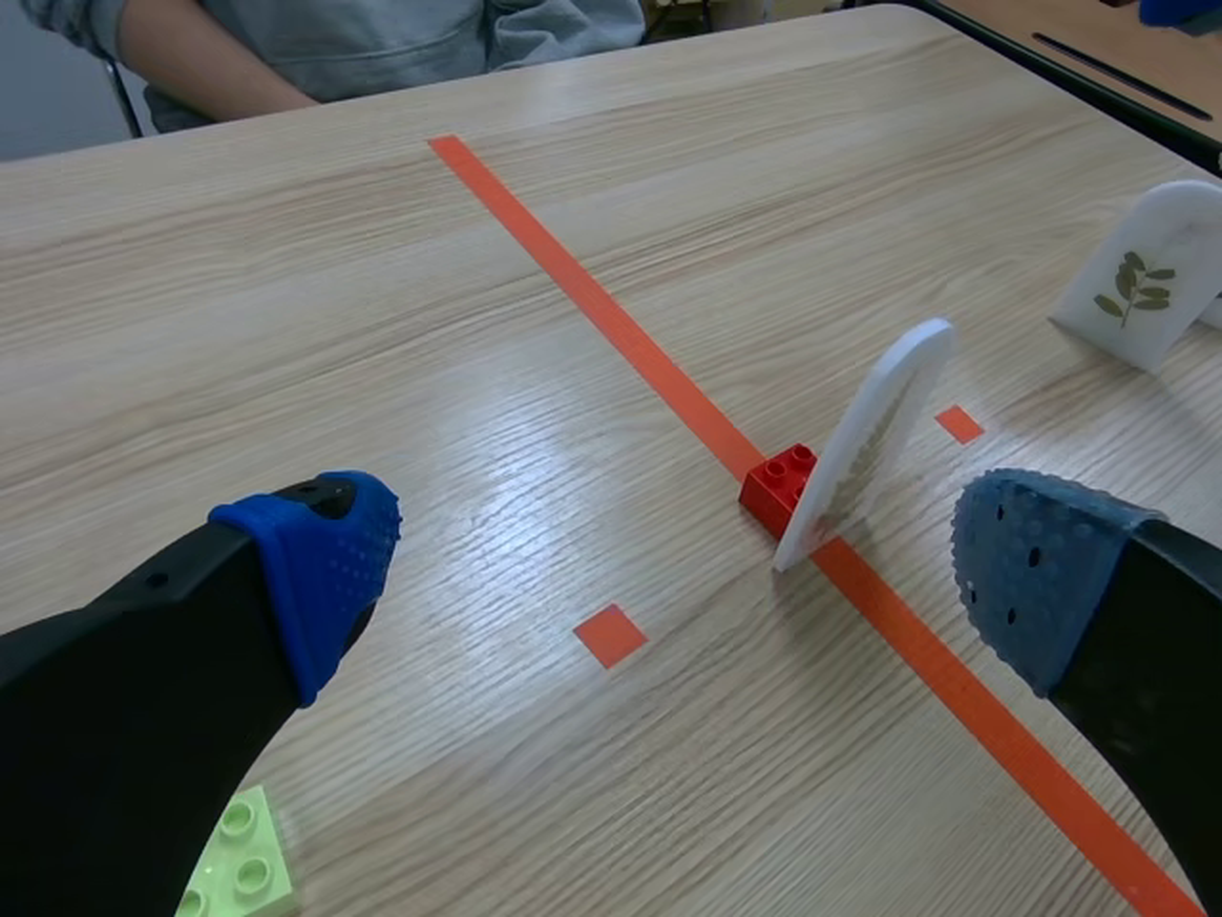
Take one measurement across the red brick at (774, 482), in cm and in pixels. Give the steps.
Actual size ≈ 3.5 cm
Opposite edges: (757, 520), (791, 447)
Size in pixels = √((791 − 757)² + (520 − 447)²) = 81 px
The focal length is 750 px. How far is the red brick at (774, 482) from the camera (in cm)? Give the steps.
Depth = focal length × actual size / size in pixels = 750 × 3.5 / 81 = 32.4 cm
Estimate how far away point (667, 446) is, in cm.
33.7
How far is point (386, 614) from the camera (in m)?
0.271
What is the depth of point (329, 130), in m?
0.450
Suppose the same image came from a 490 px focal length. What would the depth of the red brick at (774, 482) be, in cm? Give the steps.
Depth = focal length × actual size / size in pixels = 490 × 3.5 / 81 = 21.2 cm
